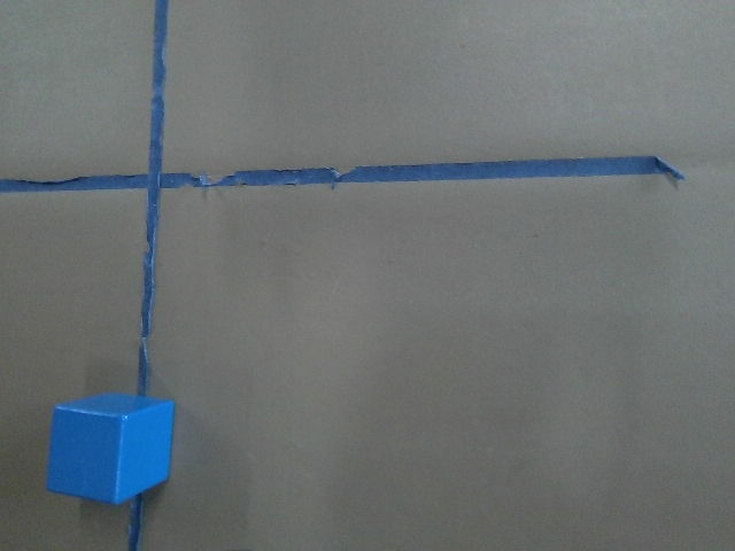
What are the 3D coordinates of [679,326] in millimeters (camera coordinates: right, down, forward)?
(163, 28, 279)

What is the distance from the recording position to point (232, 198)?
13.46 inches

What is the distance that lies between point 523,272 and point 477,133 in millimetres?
85

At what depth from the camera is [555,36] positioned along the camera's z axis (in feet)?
0.99

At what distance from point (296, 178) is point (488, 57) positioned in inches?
5.29

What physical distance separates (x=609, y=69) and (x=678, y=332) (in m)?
0.15

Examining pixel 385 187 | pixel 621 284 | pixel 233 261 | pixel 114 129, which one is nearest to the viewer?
pixel 621 284

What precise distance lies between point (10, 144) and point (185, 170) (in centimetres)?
14.6

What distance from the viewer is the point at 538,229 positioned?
0.976ft

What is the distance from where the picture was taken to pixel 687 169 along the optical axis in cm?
28.2

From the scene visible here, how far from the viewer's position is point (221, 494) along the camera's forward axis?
0.33 metres

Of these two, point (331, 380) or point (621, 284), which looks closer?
point (621, 284)

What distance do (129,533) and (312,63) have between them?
0.33m

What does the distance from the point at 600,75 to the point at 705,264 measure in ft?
0.38

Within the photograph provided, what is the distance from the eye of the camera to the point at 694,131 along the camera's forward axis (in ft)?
0.92

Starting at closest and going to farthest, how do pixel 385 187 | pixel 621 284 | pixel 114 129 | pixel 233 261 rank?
1. pixel 621 284
2. pixel 385 187
3. pixel 233 261
4. pixel 114 129

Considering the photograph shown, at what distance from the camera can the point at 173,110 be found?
0.35 m

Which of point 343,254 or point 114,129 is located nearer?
point 343,254

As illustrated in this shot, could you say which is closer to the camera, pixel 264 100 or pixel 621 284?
pixel 621 284

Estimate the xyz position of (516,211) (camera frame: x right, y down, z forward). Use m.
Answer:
(0.083, -0.035, 0.301)

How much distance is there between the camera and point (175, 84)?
0.36 metres

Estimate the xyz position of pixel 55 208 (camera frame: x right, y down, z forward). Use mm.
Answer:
(-220, -46, 373)

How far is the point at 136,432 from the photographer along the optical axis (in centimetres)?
30.6
